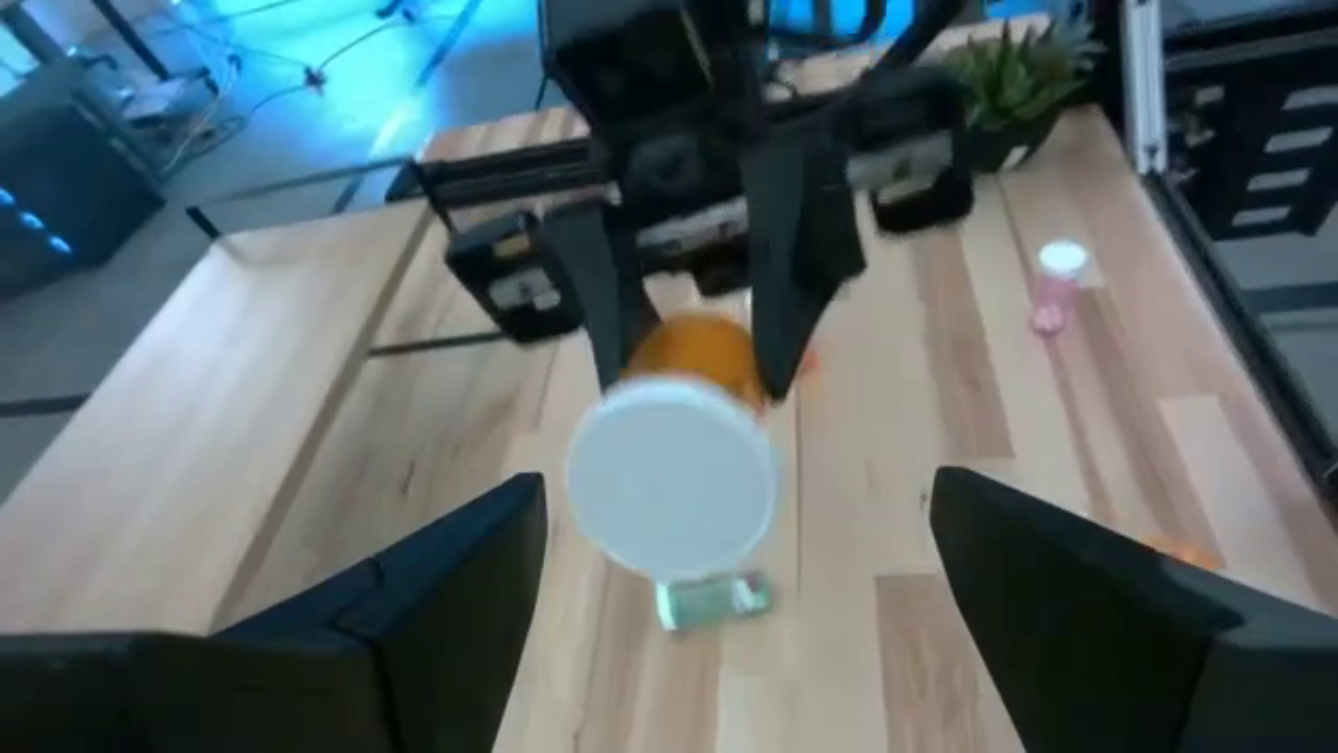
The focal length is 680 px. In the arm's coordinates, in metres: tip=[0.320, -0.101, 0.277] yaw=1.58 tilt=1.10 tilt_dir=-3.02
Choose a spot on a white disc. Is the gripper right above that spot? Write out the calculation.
White disc: at (674, 482)
Going straight down, the gripper lands: below the image
Gap right in the image: about -0.016 m
Gap up in the image: about 0.019 m
Image right, in the arm's axes = (cos(yaw), sin(yaw)) = (cos(1.58), sin(1.58)) = (-0.009, 1.000)
Image up, in the arm's axes = (-sin(yaw), cos(yaw)) = (-1.000, -0.009)
Move = gap right * image right + gap up * image up = -0.016 * (-0.009, 1.000) + 0.019 * (-1.000, -0.009) = (-0.019, -0.016) m
Target = tip + move = (0.320, -0.101) + (-0.019, -0.016) = (0.301, -0.117) m
Distance to move = sqrt((-0.019)^2 + (-0.016)^2) = 0.025 m
Lined up (within 0.02 m)? 0.025 >= 0.02, so no
